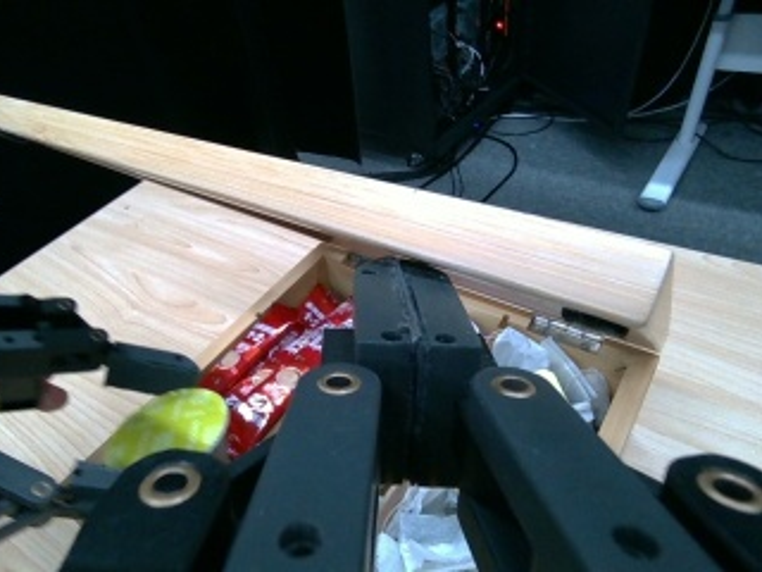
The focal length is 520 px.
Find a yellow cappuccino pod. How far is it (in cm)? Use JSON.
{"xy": [182, 423], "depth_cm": 22.0}
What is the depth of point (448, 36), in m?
1.72
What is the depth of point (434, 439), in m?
0.08
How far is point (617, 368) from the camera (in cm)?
27.0
